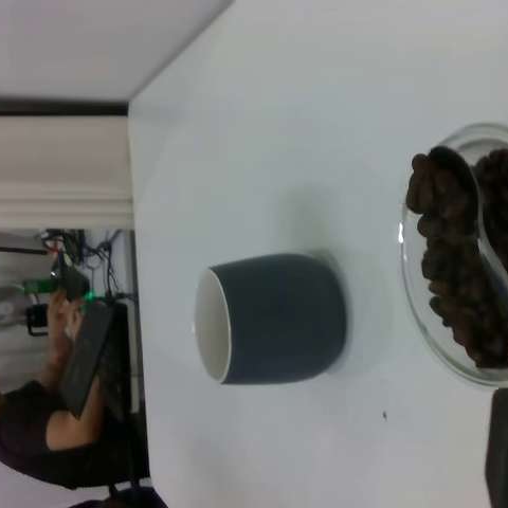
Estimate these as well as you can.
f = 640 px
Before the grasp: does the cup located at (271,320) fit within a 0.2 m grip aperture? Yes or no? Yes.
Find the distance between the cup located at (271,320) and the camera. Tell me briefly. About 0.42 m.
